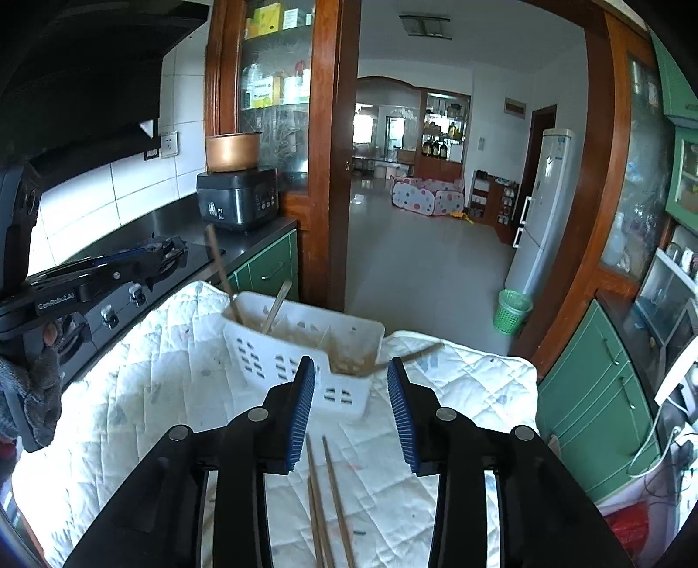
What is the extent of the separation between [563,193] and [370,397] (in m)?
1.72

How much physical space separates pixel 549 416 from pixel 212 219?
170.0 centimetres

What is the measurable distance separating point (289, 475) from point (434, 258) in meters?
2.52

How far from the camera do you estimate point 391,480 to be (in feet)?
0.91

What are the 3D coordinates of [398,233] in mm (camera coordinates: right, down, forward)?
(584, -730, 3000)

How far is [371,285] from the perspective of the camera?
2092mm

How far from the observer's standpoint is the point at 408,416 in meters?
0.08

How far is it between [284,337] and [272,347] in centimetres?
5.0

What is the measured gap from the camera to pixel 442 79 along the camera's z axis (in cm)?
310.2

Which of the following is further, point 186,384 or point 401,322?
point 401,322

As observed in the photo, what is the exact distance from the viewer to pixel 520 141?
9.557 feet

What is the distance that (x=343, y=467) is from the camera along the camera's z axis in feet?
0.95

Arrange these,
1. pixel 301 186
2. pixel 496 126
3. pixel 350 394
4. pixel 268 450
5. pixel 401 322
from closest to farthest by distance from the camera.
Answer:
pixel 268 450, pixel 350 394, pixel 301 186, pixel 401 322, pixel 496 126

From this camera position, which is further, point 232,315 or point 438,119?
point 438,119

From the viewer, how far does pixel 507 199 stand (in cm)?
334.8

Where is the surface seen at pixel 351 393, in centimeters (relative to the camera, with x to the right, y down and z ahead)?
(0.4, 11.4, 30.7)

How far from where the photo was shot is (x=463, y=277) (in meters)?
2.28
